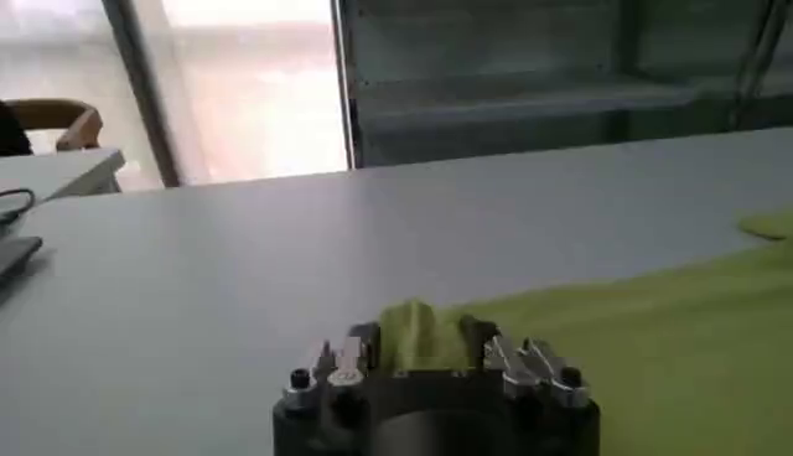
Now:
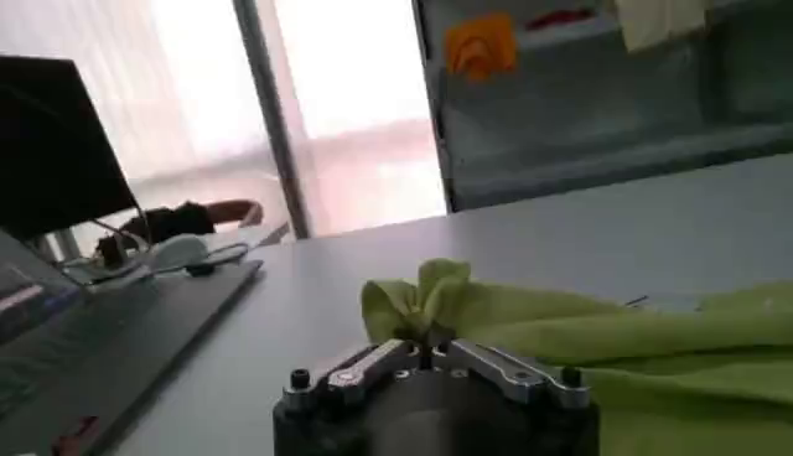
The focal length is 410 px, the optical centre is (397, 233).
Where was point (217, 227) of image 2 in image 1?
[30, 136]
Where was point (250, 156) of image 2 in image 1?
[80, 38]
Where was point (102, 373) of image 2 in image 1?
out of view
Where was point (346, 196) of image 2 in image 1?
[220, 109]
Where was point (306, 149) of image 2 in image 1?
[166, 39]
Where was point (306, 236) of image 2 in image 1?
[168, 154]
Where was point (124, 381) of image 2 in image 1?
out of view
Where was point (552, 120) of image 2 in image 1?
[467, 49]
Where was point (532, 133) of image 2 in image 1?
[445, 60]
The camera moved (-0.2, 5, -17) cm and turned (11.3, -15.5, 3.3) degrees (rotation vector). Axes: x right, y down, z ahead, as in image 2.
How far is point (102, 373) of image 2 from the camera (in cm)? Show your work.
Match in image 1: out of view, so can't triangulate
Depth by eye ≈ 33.0 cm
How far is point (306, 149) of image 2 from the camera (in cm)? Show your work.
Match in image 1: (166, 39)
Lens distortion: small
With the camera's turn undone = (166, 39) rotated by (-11.3, 15.5, -3.3) degrees = (298, 153)
Shift in x = 298 − 306 = -8 px, too small to triangulate
Depth by eye ≈ 180.2 cm
